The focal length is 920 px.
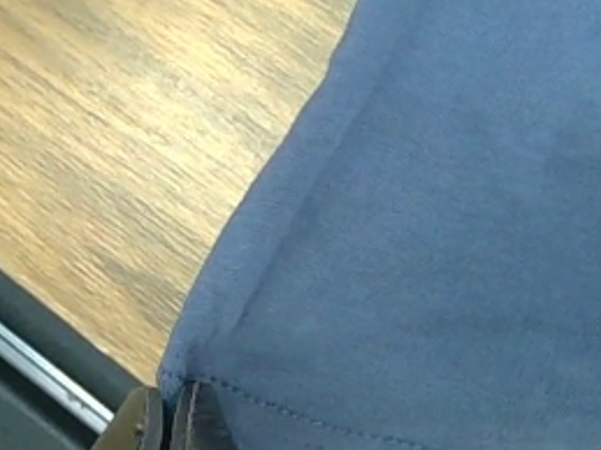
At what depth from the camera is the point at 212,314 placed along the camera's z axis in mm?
183

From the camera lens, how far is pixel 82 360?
20.0cm

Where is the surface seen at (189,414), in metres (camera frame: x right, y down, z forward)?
(-0.015, 0.026, 0.124)

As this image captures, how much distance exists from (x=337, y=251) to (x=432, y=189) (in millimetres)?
21

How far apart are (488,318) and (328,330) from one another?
0.030m

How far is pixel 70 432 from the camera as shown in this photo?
0.204 metres

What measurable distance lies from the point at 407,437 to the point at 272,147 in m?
0.062

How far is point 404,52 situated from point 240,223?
4.5 centimetres

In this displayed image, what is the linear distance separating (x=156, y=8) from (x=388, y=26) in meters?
0.045

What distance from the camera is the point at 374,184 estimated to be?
17.7 centimetres

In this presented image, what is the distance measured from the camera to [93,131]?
0.187 meters

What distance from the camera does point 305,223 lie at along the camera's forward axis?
18.0 centimetres

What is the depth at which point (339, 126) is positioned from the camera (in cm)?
17.7

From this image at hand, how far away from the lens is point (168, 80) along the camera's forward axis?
182 millimetres

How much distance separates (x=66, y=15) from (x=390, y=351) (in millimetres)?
93

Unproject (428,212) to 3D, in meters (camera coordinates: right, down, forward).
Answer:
(0.023, -0.002, 0.175)

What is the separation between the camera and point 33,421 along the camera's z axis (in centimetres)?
20.4

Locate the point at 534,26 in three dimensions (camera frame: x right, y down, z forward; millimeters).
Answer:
(40, -34, 167)
